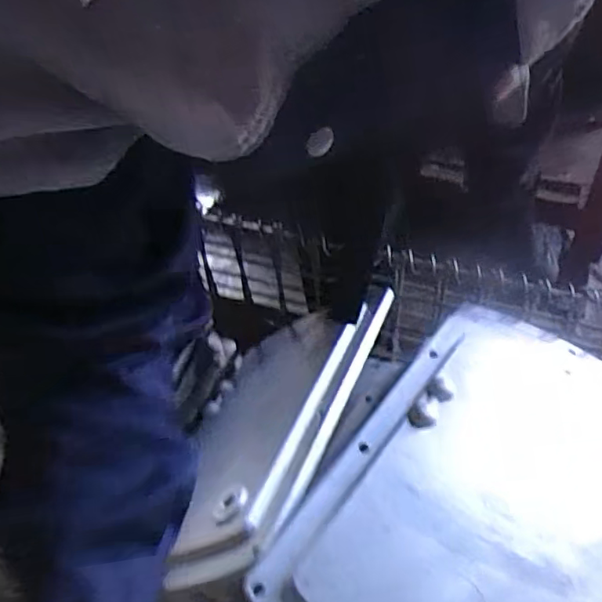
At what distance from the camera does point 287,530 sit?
0.438 metres

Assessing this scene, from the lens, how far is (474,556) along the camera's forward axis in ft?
1.343

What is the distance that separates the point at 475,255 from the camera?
2.036 feet

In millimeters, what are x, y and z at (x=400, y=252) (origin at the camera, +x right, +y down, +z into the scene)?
(116, -54, 646)

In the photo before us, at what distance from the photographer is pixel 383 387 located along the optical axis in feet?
2.187

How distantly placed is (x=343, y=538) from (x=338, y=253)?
0.344 meters

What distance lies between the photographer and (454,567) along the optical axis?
40.4 centimetres

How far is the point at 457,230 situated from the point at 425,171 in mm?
73

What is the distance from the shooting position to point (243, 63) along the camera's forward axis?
0.202 meters

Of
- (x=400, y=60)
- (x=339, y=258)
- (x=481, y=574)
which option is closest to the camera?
(x=481, y=574)

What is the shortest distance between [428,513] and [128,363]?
251 millimetres

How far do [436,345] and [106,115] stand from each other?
428 millimetres

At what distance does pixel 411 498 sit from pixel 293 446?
0.121m

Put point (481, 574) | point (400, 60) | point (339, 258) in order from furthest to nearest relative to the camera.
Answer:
1. point (339, 258)
2. point (400, 60)
3. point (481, 574)

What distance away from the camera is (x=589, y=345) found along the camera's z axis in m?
0.623

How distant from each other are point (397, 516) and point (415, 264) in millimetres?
308

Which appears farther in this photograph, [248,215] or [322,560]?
[248,215]

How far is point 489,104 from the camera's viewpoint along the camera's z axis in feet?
1.946

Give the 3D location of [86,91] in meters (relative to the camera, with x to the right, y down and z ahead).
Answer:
(-0.061, -0.061, 0.188)

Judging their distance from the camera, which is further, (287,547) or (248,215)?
(248,215)

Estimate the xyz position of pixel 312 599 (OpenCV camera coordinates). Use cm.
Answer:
(0.9, 20.8, 38.8)

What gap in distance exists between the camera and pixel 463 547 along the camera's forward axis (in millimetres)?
414

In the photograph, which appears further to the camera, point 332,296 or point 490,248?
point 332,296
